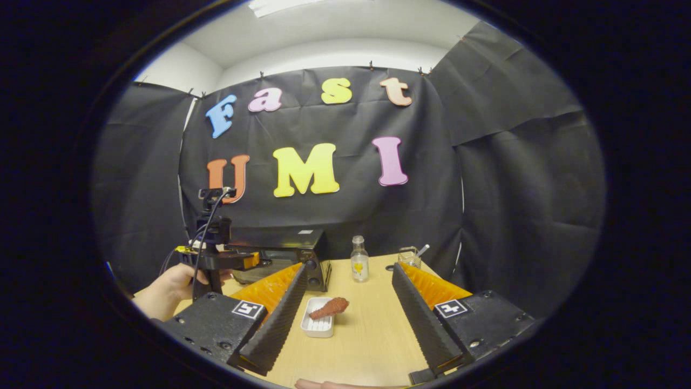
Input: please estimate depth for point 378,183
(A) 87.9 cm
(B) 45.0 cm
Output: A
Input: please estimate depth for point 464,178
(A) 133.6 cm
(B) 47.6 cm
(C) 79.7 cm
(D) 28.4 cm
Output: C
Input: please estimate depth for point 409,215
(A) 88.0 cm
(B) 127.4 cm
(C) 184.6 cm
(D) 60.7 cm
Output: A
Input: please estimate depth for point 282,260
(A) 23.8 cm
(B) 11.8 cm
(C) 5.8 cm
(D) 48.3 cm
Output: D
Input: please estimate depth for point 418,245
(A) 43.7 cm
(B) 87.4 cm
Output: B
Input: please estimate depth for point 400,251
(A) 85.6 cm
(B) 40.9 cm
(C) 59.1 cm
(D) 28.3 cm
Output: C
